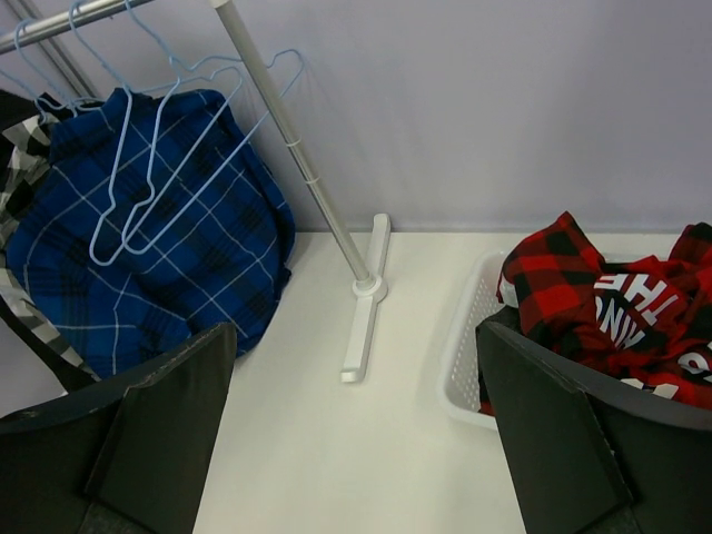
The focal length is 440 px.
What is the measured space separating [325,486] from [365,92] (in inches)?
22.79

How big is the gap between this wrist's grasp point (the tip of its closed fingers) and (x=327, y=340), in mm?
594

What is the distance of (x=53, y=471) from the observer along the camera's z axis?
6.2 centimetres

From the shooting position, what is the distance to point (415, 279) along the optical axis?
766 millimetres

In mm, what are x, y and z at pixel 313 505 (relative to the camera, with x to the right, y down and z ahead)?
(-61, 300, 556)

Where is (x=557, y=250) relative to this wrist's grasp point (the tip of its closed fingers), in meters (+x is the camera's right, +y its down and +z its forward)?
(0.241, -0.045, 0.375)

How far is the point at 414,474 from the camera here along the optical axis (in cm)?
54.5

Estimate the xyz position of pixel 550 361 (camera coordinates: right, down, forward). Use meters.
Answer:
(0.045, 0.021, 0.103)

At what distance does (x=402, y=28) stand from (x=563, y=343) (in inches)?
18.11

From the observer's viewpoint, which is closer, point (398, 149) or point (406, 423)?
point (406, 423)

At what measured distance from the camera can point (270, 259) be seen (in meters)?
0.811

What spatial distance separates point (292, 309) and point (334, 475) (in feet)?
1.046

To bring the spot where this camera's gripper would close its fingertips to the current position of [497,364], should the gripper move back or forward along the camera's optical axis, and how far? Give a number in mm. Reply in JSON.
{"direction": "back", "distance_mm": 20}

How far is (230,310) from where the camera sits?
0.763 meters

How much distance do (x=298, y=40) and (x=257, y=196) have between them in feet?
0.907

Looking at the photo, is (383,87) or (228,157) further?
(228,157)

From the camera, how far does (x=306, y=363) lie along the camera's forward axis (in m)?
0.712

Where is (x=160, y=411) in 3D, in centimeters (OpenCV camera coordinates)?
(-4.3, 3.0, 9.4)

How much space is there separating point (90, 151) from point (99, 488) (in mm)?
646

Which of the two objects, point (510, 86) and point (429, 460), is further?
point (510, 86)

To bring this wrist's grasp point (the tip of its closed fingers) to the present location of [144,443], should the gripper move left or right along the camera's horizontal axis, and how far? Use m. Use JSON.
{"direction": "left", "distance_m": 0.042}

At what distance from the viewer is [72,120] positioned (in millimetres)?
559

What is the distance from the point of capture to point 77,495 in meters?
0.067

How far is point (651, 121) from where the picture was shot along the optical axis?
585mm

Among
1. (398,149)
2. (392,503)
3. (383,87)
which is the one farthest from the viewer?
(398,149)

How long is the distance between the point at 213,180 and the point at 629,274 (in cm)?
62.3

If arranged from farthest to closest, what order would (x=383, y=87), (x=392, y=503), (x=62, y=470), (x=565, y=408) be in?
(x=383, y=87), (x=392, y=503), (x=565, y=408), (x=62, y=470)
